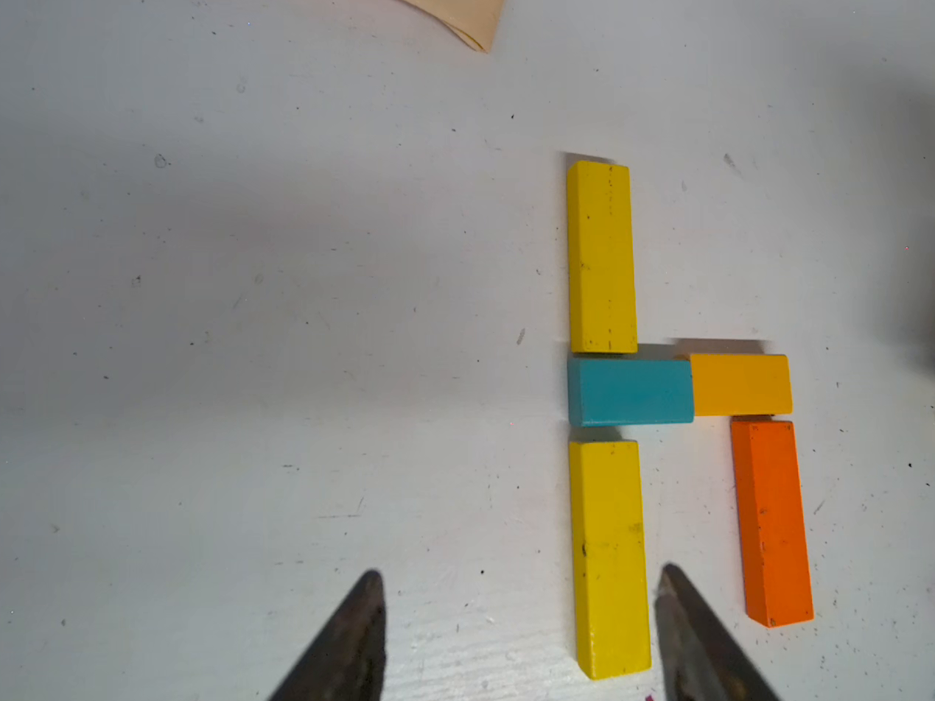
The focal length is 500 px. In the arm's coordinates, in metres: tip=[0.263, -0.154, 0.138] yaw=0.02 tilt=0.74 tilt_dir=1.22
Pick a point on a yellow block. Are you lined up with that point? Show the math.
Yellow block: at (605, 478)
Spot straight below the gripper: (424, 496)
Error right in the picture ≈ 0.078 m
Error up in the picture ≈ 0.005 m
Picture right, in the arm's axes = (cos(yaw), sin(yaw)) = (cos(0.02), sin(0.02)) = (1.000, 0.020)
Picture up, in the arm's axes = (-sin(yaw), cos(yaw)) = (-0.020, 1.000)
Move = error right × picture right + error up × picture up = 0.078 × (1.000, 0.020) + 0.005 × (-0.020, 1.000) = (0.078, 0.007) m
Target = tip + move = (0.263, -0.154) + (0.078, 0.007) = (0.341, -0.147) m
Length of the move = √(0.078² + 0.007²) = 0.078 m
Lined up (within 0.02 m)? 0.078 ≥ 0.02, so no
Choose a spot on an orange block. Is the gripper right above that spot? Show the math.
Orange block: at (762, 441)
Spot straight below the gripper: (424, 496)
Error right in the picture ≈ 0.166 m
Error up in the picture ≈ 0.020 m
Picture right, in the arm's axes = (cos(yaw), sin(yaw)) = (cos(0.02), sin(0.02)) = (1.000, 0.020)
Picture up, in the arm's axes = (-sin(yaw), cos(yaw)) = (-0.020, 1.000)
Move = error right × picture right + error up × picture up = 0.166 × (1.000, 0.020) + 0.020 × (-0.020, 1.000) = (0.166, 0.023) m
Target = tip + move = (0.263, -0.154) + (0.166, 0.023) = (0.429, -0.131) m
Length of the move = √(0.166² + 0.023²) = 0.168 m
Lined up (within 0.02 m)? 0.168 ≥ 0.02, so no
